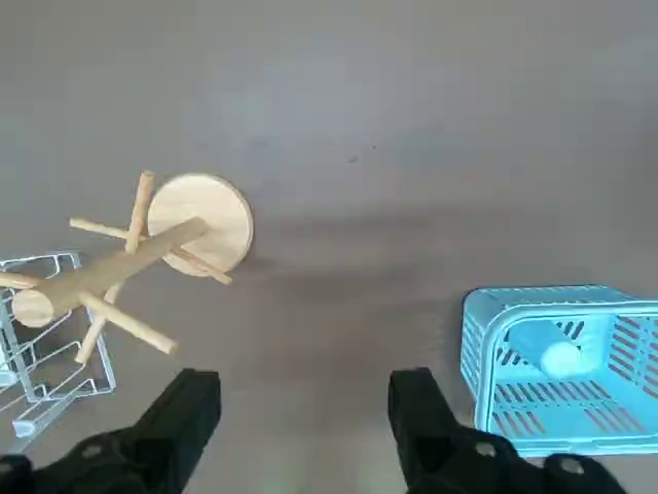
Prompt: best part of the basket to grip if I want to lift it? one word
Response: Rim

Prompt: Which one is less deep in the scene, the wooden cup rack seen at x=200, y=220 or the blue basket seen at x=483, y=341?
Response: the blue basket

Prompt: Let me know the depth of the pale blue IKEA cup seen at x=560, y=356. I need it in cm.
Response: 54.3 centimeters

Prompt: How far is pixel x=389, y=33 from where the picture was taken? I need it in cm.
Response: 53.2 centimeters

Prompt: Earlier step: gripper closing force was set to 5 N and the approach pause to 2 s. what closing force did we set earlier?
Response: The closing force was set to 5 N.

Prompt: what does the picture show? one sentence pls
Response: A view past two black gripper fingers of a wooden peg stand, a white wire rack and a light blue basket holding a light blue cup-like item on a grey surface.

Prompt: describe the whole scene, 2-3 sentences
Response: A wooden peg stand with a round base is on the left, partly over a white wire rack, all on a plain grey surface. On the right is a light blue slotted basket with a light blue cup-like item inside. Two black gripper fingers come in from the bottom edge.

